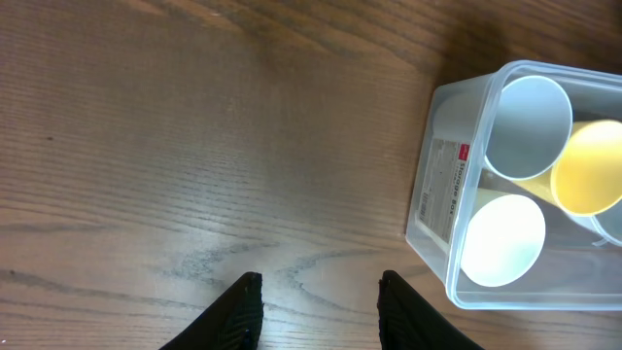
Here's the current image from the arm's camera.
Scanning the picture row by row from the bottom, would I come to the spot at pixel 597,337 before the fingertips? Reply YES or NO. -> YES.
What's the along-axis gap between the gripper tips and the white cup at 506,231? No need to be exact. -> Close to 13 cm.
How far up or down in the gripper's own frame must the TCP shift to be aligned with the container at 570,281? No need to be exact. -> Move the gripper 22 cm down.
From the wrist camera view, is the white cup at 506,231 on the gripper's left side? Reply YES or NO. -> NO.
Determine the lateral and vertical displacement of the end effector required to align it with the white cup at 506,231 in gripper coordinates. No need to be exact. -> Move the gripper 15 cm right and 8 cm down.
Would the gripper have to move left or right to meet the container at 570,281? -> Right, judging by the image.
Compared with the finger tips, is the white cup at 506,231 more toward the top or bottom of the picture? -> The white cup at 506,231 is closer to the top edge than the finger tips.
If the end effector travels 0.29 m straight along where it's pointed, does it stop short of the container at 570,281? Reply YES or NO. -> NO.
